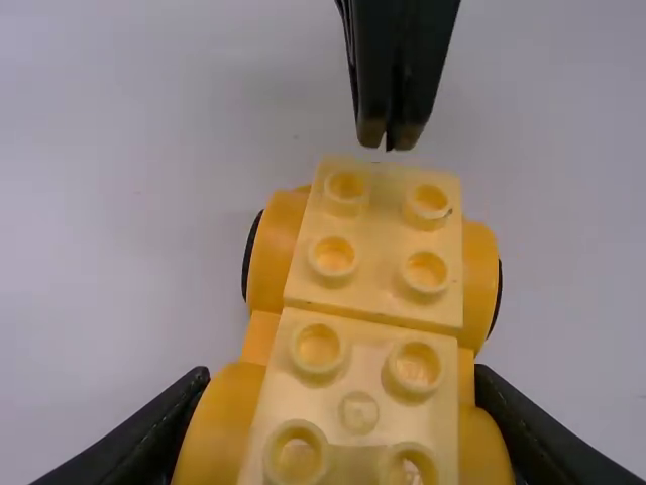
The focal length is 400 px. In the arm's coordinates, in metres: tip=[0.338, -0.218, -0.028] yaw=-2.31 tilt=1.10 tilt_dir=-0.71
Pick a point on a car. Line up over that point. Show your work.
Car: at (374, 319)
Going straight down, the gripper lands at: (333, 389)
Offset right in the picture ≈ 0.009 m
Offset up in the picture ≈ 0.003 m
Picture right, in the arm's axes = (cos(yaw), sin(yaw)) = (cos(-2.31), sin(-2.31)) = (-0.674, -0.739)
Picture up, in the arm's axes = (-sin(yaw), cos(yaw)) = (0.739, -0.674)
Move = offset right × picture right + offset up × picture up = 0.009 × (-0.674, -0.739) + 0.003 × (0.739, -0.674) = (-0.004, -0.009) m
Target = tip + move = (0.338, -0.218) + (-0.004, -0.009) = (0.334, -0.227) m
Distance to move = √((-0.004)² + (-0.009)²) = 0.010 m
Lined up before the move (within 0.02 m)? 0.010 < 0.02, so yes
